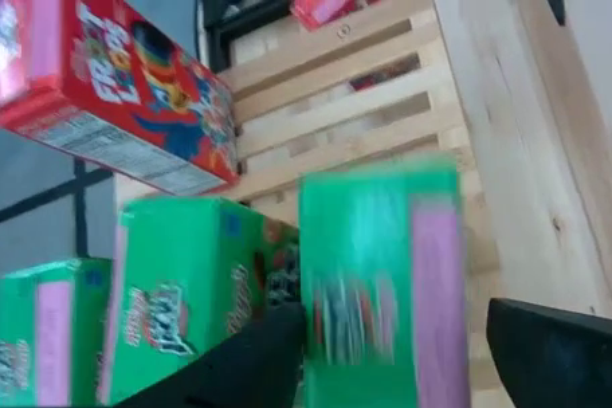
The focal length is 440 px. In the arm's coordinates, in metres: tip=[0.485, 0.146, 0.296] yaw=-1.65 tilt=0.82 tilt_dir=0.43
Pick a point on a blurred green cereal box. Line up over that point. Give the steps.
Blurred green cereal box: at (383, 322)
Spot straight below the gripper: (393, 322)
Offset right in the image ≈ -0.002 m
Offset up in the image ≈ -0.001 m
Image right, in the arm's axes = (cos(yaw), sin(yaw)) = (cos(-1.65), sin(-1.65)) = (-0.079, -0.997)
Image up, in the arm's axes = (-sin(yaw), cos(yaw)) = (0.997, -0.079)
Move = offset right * image right + offset up * image up = -0.002 * (-0.079, -0.997) + (-0.001) * (0.997, -0.079) = (-0.001, 0.002) m
Target = tip + move = (0.485, 0.146) + (-0.001, 0.002) = (0.484, 0.148) m
Distance to move = sqrt((-0.001)^2 + 0.002^2) = 0.002 m
Lined up already (within 0.02 m)? 0.002 < 0.02, so yes
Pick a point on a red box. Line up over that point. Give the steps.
Red box: at (122, 94)
Spot straight below the gripper: (393, 322)
Offset right in the image ≈ -0.132 m
Offset up in the image ≈ 0.116 m
Image right, in the arm's axes = (cos(yaw), sin(yaw)) = (cos(-1.65), sin(-1.65)) = (-0.079, -0.997)
Image up, in the arm's axes = (-sin(yaw), cos(yaw)) = (0.997, -0.079)
Move = offset right * image right + offset up * image up = -0.132 * (-0.079, -0.997) + 0.116 * (0.997, -0.079) = (0.126, 0.122) m
Target = tip + move = (0.485, 0.146) + (0.126, 0.122) = (0.611, 0.268) m
Distance to move = sqrt(0.126^2 + 0.122^2) = 0.175 m
Lined up already (within 0.02 m)? 0.175 >= 0.02, so no
